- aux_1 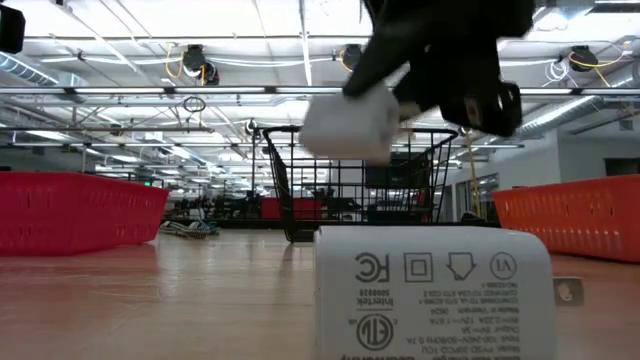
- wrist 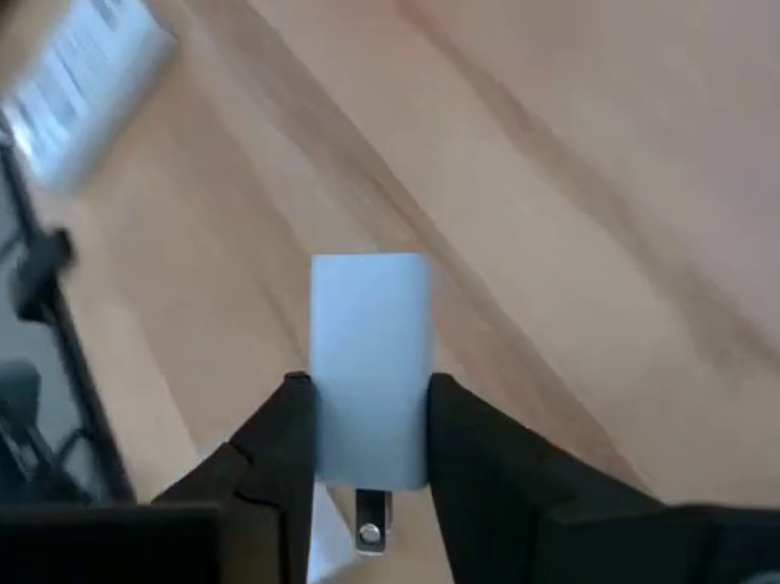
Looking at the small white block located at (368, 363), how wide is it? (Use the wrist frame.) 0.023 metres
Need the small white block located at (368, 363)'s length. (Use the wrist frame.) Best guess, 0.043 metres.
